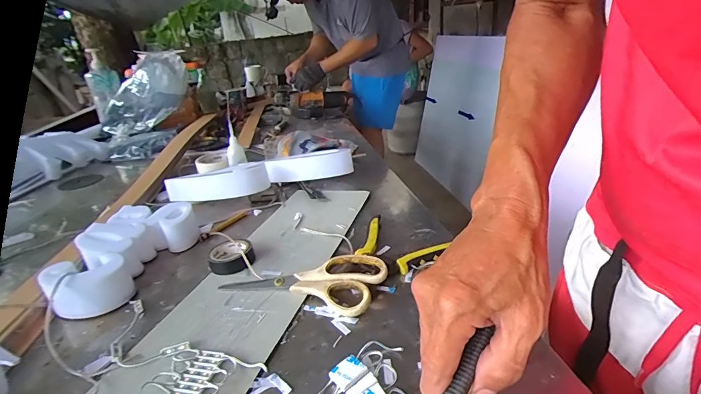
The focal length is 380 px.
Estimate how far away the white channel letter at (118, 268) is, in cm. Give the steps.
Endpoints: (56, 316), (187, 202)
Actual size ≈ 22.5 cm
Size in pixels = sqrt((187 - 56)^2 + (316 - 202)^2) = 174 px
Depth = focal length * actual size / size in pixels = 380 * 22.5 / 174 = 49.1 cm
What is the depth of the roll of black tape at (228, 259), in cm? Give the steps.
Endpoints: (208, 259), (255, 258)
Actual size ≈ 6.0 cm
Size in pixels = sqrt((255 - 208)^2 + (259 - 258)^2) = 47 px
Depth = focal length * actual size / size in pixels = 380 * 6.0 / 47 = 48.5 cm
